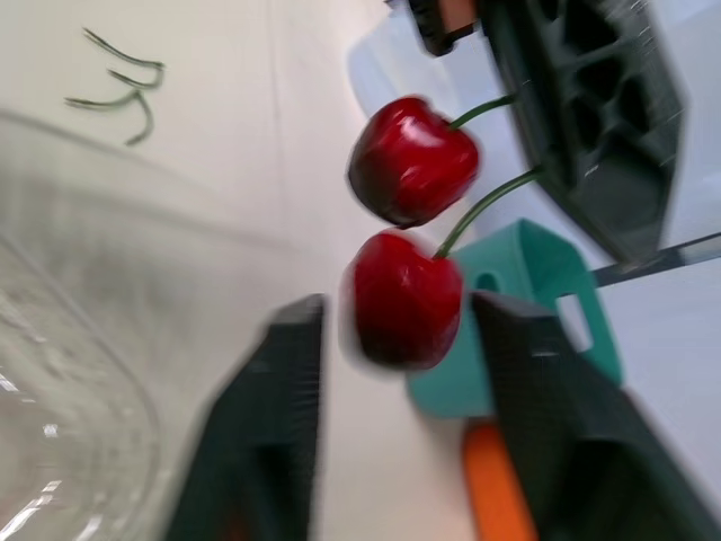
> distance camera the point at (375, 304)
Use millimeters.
Close to 89 mm.
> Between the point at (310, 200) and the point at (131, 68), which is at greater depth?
I think the point at (310, 200).
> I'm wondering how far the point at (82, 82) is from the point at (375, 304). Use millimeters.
It comes to 284 mm.
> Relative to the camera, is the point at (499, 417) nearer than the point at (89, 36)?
Yep.
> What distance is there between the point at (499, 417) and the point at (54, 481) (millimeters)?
It's about 213 mm.
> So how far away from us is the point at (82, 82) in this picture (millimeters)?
It's roughly 273 mm from the lens.
